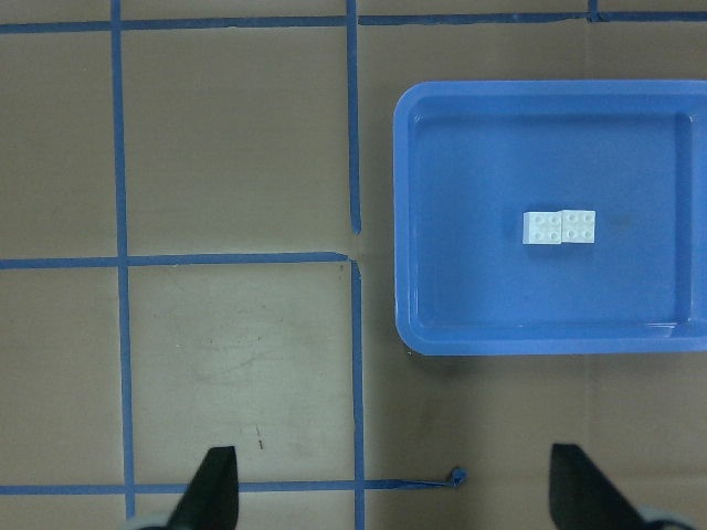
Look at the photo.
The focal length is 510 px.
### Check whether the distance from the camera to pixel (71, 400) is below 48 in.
yes

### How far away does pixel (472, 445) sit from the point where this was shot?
approximately 53.6 cm

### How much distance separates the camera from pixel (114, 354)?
approximately 53.2 cm

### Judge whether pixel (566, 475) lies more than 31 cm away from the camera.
no

